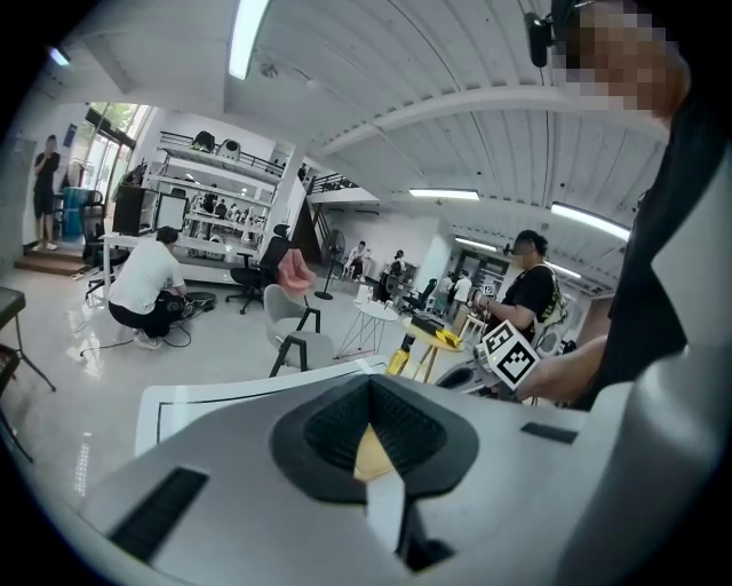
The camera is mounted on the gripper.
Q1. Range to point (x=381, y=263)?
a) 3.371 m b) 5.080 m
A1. b

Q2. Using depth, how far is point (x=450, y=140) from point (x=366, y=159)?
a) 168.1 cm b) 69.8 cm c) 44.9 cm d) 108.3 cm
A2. a

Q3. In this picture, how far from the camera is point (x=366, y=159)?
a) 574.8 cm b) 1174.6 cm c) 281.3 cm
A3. c

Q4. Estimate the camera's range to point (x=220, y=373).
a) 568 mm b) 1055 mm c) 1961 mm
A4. b

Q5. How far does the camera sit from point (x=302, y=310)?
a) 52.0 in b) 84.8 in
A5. a

